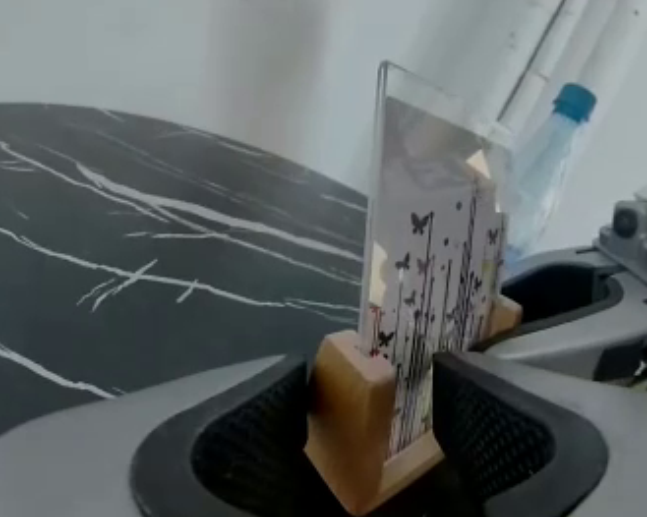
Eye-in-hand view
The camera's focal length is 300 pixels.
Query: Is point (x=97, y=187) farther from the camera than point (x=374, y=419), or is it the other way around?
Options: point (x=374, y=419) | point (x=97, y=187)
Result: point (x=97, y=187)
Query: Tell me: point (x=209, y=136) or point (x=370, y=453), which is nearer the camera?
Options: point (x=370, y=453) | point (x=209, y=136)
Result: point (x=370, y=453)
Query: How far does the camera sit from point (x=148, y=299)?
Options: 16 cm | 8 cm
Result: 16 cm
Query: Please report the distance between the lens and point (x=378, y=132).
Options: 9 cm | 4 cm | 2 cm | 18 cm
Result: 9 cm
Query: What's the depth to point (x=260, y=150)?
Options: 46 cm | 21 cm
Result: 46 cm
